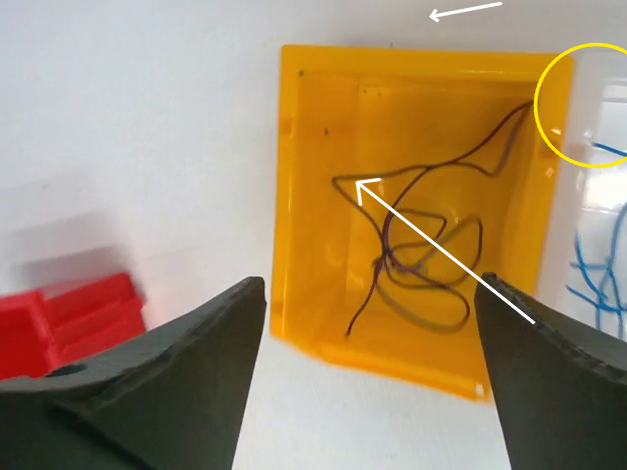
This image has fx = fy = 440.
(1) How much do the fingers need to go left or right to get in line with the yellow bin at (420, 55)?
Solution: Right 21 mm
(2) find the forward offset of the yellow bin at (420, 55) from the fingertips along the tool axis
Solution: Roughly 84 mm
